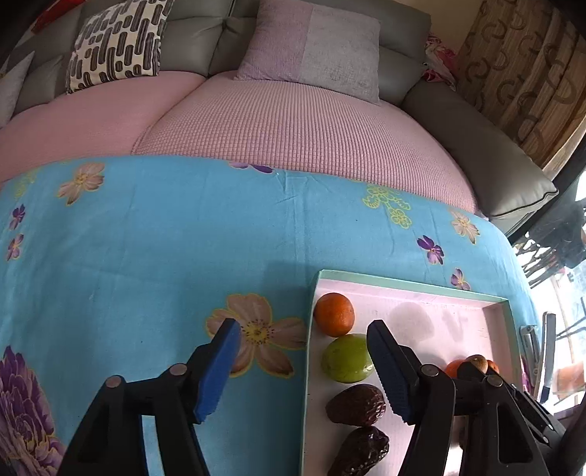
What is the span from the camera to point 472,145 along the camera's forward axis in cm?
48.7

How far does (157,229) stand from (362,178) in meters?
0.314

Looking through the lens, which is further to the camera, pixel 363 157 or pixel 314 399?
pixel 363 157

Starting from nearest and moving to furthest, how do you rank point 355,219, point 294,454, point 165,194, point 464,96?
point 294,454 → point 165,194 → point 355,219 → point 464,96

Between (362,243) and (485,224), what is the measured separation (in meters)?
0.345

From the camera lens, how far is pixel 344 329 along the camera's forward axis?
0.566ft

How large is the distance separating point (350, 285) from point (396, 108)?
2.339 ft

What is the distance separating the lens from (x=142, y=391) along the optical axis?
5.8 centimetres

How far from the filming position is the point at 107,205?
220mm

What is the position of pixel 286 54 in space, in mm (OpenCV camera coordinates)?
(-24, -489, 495)

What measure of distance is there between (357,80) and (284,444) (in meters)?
0.749

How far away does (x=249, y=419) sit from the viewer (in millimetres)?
138

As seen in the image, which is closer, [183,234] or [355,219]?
[183,234]

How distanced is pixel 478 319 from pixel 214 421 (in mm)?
324

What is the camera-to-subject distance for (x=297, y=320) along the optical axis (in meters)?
0.198

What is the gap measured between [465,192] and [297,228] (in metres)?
0.450

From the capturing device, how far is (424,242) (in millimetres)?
291

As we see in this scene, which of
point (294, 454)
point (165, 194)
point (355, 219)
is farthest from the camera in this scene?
point (355, 219)

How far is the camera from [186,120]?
0.364 meters

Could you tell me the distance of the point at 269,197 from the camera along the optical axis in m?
0.274

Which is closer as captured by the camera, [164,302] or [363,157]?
[164,302]

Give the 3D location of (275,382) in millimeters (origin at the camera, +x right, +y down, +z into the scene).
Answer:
(-15, 112, 162)

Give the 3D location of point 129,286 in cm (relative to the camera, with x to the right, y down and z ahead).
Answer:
(-15.1, 4.0, 17.8)
